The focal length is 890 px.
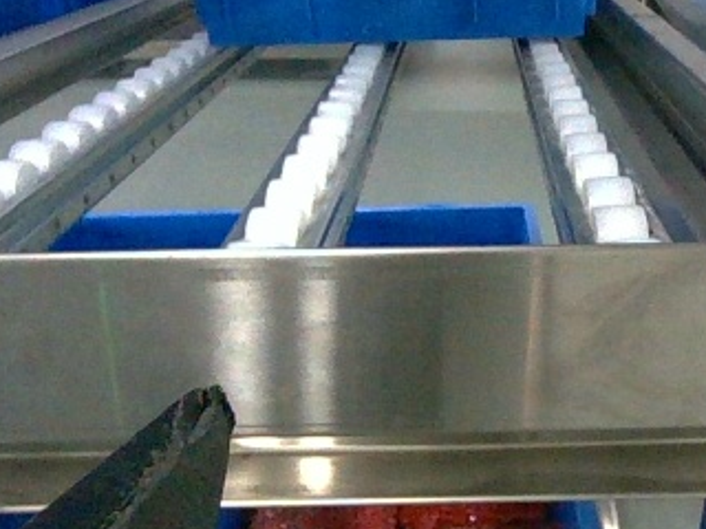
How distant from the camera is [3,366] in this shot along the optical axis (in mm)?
309

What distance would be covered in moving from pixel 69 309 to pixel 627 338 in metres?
0.176

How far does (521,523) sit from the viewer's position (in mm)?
847

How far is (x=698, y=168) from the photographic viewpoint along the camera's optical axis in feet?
1.508

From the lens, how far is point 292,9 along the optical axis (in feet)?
2.377

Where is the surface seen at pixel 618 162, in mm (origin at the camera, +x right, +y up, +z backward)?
(134, 52, -436)

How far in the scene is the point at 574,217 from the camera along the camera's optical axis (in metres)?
0.400

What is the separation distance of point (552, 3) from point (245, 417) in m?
0.495

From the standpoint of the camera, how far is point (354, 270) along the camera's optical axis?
0.922 feet

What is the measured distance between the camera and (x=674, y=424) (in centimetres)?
28.9

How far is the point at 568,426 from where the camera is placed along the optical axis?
29.4 centimetres

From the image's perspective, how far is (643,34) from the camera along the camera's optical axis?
597 mm

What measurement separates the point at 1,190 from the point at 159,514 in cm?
39.2

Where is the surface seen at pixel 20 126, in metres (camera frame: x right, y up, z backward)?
(-0.219, 0.093, -0.634)

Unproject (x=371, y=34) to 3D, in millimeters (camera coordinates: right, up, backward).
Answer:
(15, 187, -721)

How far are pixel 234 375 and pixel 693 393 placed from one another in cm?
15.1
